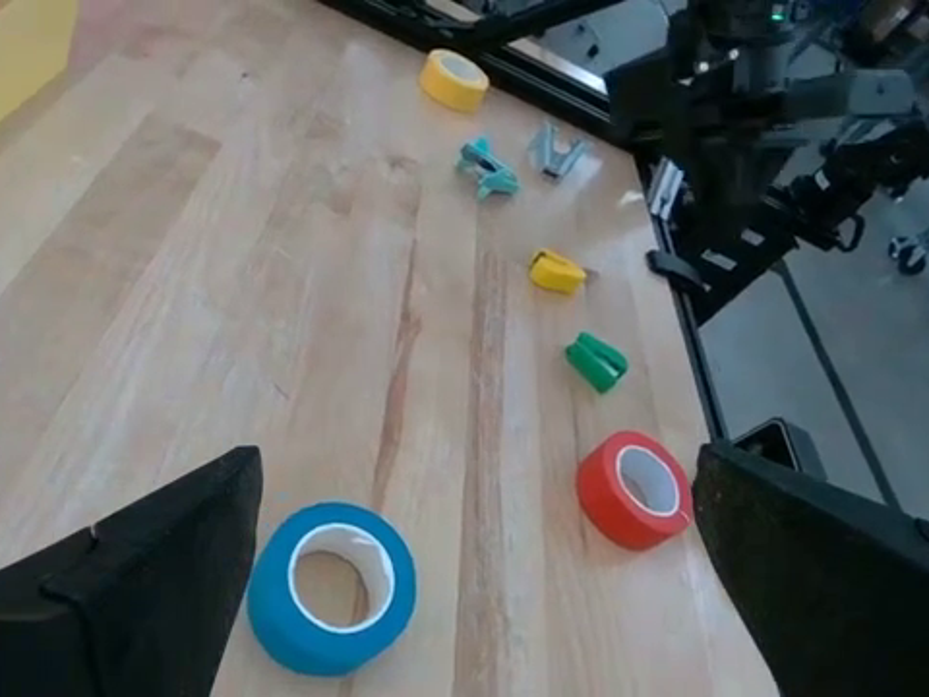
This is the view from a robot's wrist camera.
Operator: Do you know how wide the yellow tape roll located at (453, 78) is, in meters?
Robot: 0.058m
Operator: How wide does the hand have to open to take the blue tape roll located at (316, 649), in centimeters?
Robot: 6.4cm
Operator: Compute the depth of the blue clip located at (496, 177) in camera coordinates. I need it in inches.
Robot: 19.5in
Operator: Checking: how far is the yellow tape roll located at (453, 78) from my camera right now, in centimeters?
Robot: 55.7cm
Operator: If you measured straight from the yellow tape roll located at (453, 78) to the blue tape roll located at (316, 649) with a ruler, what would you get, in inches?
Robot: 19.4in
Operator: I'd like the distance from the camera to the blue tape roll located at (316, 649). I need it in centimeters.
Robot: 21.8cm
